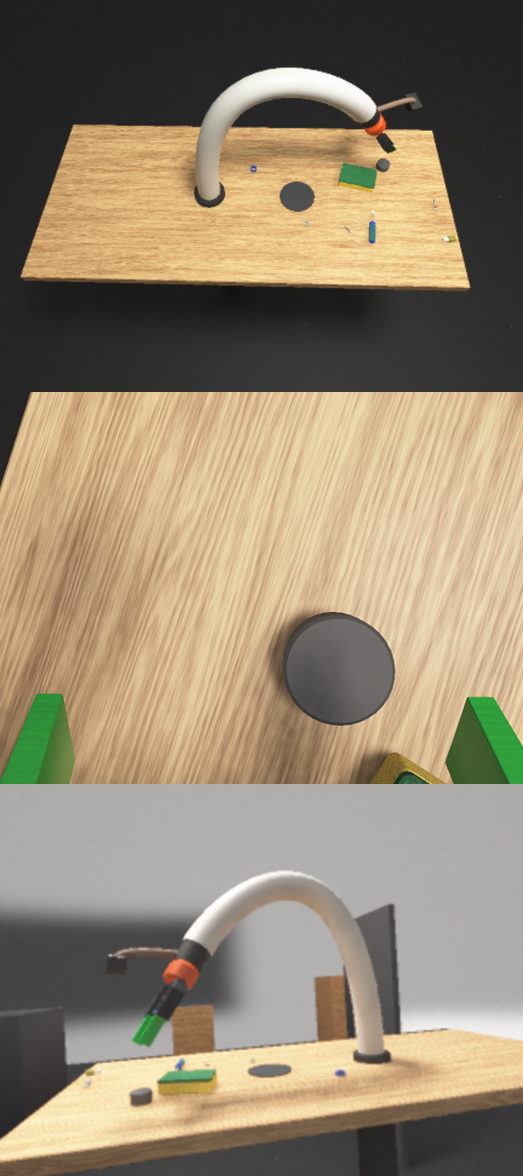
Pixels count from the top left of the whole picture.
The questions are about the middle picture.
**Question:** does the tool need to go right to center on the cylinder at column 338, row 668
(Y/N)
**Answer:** Y

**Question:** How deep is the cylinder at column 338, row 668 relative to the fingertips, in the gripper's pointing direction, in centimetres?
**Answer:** 6.9 cm

